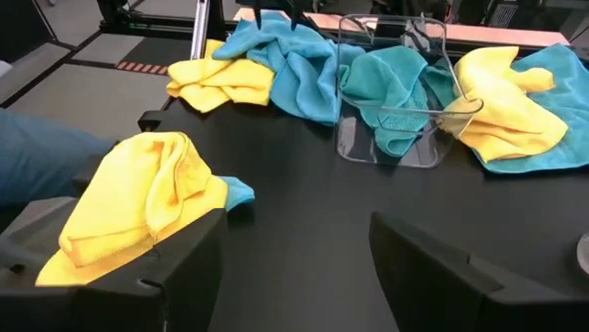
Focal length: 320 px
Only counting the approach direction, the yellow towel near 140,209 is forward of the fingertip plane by 18.4 centimeters.
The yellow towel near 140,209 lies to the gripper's left.
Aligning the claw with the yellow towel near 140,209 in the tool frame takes 13.8 centimeters to the left and 9.6 centimeters down.
